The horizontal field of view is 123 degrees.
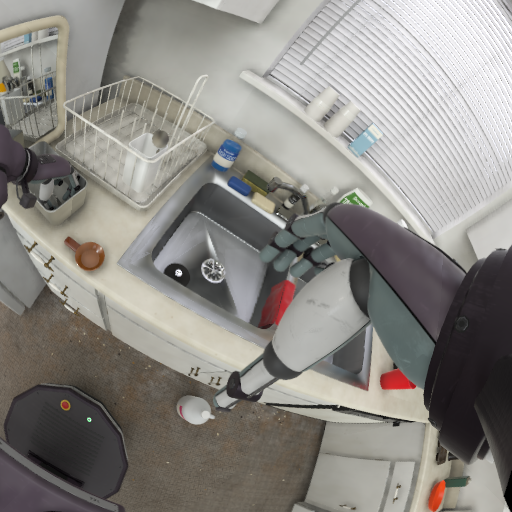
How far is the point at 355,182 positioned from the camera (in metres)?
0.735

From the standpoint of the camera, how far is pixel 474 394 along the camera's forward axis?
2.7cm

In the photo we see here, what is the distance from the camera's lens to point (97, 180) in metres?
0.490

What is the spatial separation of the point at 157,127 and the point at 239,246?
527mm

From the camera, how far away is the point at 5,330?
2.370 ft

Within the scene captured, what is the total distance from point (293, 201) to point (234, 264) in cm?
29.7

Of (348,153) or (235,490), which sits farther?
(235,490)

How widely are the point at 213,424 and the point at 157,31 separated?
1852mm

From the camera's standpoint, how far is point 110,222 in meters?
0.482

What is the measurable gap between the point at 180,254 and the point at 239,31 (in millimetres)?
713

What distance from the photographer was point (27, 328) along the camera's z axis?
0.817m

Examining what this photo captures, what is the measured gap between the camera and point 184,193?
2.077 feet

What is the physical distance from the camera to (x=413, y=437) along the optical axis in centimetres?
83.5

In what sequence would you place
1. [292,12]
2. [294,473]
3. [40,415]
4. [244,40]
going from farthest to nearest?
[294,473]
[40,415]
[244,40]
[292,12]

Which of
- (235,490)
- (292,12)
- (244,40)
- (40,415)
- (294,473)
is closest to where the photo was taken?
(292,12)

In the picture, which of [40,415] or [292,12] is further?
[40,415]

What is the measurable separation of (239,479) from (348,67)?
6.642ft

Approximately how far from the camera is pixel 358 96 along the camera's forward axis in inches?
21.28

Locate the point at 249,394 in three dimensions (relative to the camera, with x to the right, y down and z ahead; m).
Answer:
(-0.004, 0.077, 0.117)

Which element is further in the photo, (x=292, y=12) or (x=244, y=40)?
(x=244, y=40)

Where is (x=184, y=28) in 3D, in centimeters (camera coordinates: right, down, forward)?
(-22.0, -70.1, 46.8)

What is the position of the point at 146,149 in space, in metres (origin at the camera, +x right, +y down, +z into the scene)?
(-0.269, -0.261, 0.500)

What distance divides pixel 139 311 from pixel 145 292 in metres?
0.044
